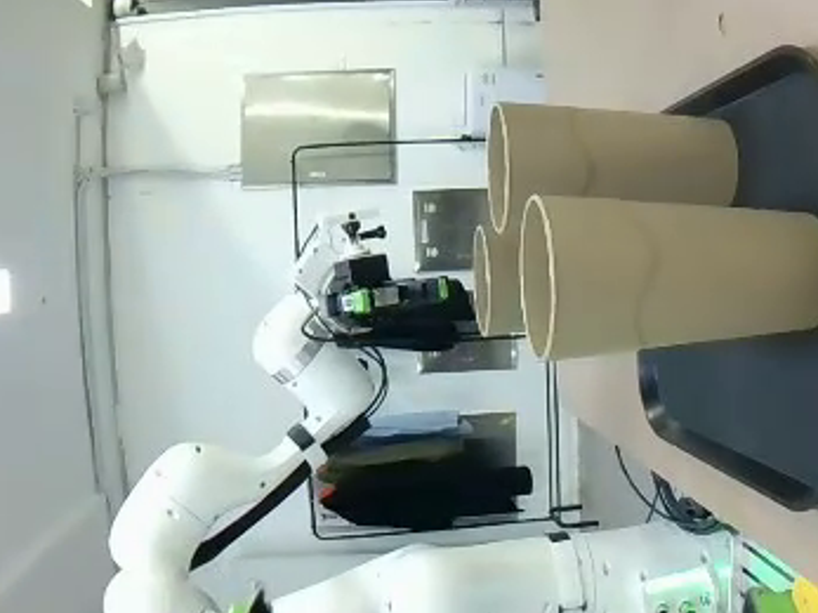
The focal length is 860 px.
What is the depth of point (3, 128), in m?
2.95
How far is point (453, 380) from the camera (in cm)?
433.9
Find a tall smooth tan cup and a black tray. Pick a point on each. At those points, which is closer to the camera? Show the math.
Tall smooth tan cup: pixel (616, 274), depth ≈ 40.2 cm
Black tray: pixel (757, 409), depth ≈ 53.0 cm
Comparison: 40.2 < 53.0
Closer: tall smooth tan cup
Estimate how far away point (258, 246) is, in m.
4.16
